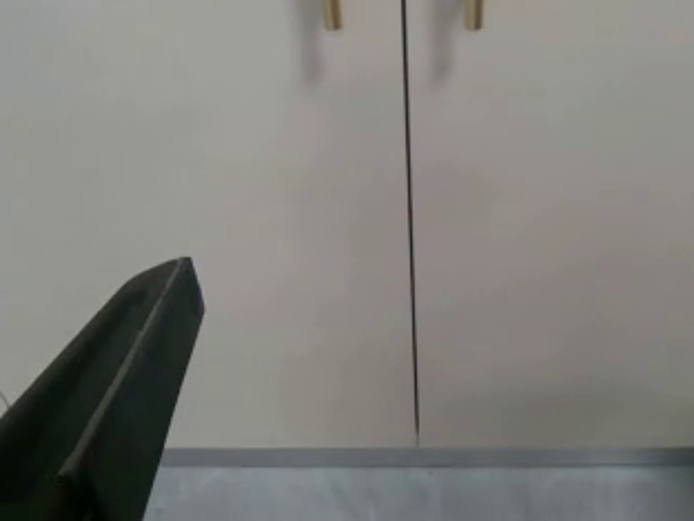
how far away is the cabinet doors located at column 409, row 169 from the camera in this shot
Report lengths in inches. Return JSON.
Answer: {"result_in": 18.9}
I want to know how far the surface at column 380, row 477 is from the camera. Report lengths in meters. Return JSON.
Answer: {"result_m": 0.759}
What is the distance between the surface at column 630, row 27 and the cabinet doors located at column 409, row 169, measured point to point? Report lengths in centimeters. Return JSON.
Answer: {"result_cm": 15.9}
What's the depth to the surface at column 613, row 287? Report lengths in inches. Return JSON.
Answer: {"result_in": 20.9}
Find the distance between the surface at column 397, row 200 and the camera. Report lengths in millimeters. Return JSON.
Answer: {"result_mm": 491}
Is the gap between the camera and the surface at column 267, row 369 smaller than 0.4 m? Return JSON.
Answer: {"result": false}
